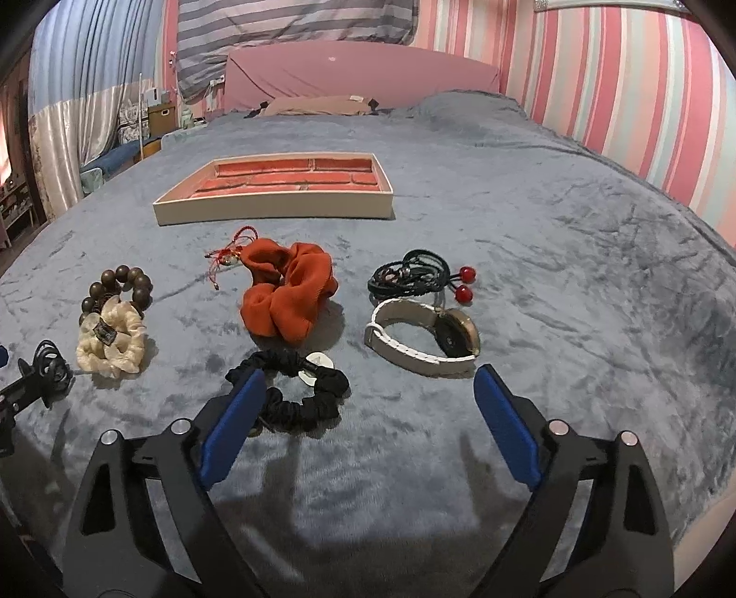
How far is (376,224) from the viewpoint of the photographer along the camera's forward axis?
340 millimetres

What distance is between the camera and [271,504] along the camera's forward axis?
108 millimetres

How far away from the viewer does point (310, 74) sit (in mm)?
1477

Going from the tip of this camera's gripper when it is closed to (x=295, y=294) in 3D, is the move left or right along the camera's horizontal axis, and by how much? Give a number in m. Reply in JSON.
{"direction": "left", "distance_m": 0.046}

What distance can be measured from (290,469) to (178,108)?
2.58 meters

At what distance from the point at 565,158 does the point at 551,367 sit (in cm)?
60.2

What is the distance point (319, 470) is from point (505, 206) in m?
0.46

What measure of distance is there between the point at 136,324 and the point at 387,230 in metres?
0.28

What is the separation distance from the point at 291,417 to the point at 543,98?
6.296ft

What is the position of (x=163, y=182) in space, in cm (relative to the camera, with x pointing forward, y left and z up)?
(47.5, 45.4, 24.4)

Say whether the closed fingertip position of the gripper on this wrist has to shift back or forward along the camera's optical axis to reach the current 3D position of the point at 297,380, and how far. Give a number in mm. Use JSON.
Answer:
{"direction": "forward", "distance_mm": 45}

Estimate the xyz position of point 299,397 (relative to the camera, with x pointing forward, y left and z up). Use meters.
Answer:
(0.164, 0.043, -0.065)

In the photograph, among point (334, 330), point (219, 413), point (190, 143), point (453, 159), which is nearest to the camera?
point (219, 413)

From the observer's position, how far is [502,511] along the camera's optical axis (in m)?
0.11

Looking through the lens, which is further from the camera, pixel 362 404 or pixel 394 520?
pixel 362 404

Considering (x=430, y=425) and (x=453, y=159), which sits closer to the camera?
(x=430, y=425)

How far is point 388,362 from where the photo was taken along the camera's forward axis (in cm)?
19.3

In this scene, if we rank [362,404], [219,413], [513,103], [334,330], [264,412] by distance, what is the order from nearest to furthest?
1. [219,413]
2. [264,412]
3. [362,404]
4. [334,330]
5. [513,103]

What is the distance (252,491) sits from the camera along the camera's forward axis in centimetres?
11.2

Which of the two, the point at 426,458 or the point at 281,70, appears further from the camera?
the point at 281,70

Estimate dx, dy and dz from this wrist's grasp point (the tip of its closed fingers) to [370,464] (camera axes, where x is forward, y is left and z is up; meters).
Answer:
(0.005, 0.000, -0.057)

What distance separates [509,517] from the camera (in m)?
0.11

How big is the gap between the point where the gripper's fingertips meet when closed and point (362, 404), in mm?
48

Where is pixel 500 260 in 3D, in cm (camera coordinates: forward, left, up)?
(30.1, -15.2, 3.7)

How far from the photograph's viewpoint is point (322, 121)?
3.625ft

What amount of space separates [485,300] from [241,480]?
0.798 ft

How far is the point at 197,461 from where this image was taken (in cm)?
5.8
